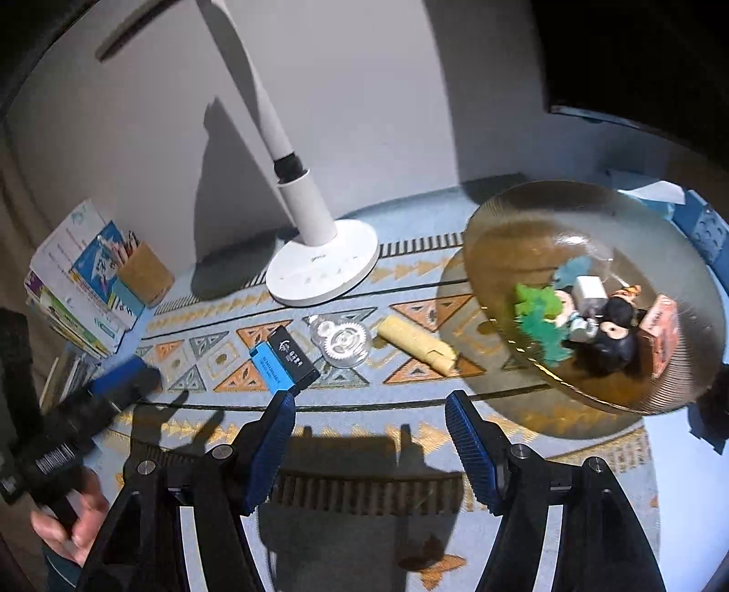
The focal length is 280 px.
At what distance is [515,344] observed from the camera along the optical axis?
161mm

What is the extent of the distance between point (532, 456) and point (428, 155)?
1.241 feet

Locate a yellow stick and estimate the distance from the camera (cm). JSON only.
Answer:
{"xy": [417, 344], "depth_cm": 23.8}

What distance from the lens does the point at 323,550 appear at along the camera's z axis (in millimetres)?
157

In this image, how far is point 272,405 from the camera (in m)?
0.104

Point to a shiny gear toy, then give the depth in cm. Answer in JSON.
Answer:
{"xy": [344, 344], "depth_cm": 25.8}

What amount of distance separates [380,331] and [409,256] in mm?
118

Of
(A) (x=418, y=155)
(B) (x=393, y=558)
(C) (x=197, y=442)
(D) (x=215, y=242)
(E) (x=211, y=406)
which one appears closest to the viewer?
(B) (x=393, y=558)

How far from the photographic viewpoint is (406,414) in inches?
8.41

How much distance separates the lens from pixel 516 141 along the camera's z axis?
0.289 m

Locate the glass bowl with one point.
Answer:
(510, 237)

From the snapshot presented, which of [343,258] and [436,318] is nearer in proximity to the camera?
[436,318]

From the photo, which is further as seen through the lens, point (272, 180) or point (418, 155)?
point (272, 180)

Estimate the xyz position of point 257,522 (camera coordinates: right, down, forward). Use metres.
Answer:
(-0.092, 0.169, 0.180)

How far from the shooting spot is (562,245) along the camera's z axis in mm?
254

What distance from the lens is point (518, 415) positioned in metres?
0.184

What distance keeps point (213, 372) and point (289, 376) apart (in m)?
0.126

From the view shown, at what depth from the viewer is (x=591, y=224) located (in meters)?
0.238

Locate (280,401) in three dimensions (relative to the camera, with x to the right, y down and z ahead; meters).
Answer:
(-0.035, 0.032, 0.107)

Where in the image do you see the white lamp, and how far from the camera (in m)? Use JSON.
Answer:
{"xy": [319, 269], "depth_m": 0.336}

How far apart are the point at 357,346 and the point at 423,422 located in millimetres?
90
